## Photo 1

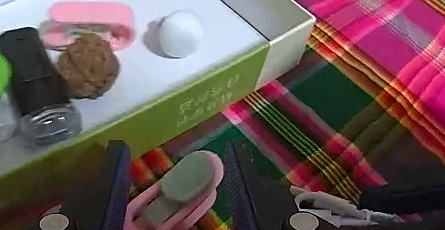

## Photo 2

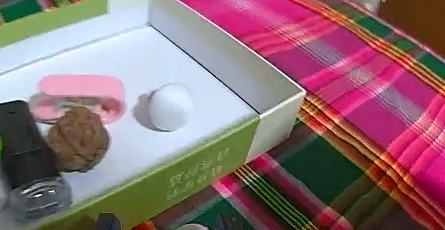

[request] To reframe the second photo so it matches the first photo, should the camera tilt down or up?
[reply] down
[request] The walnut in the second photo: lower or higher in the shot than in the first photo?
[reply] lower
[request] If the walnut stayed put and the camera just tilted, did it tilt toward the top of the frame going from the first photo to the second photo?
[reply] yes
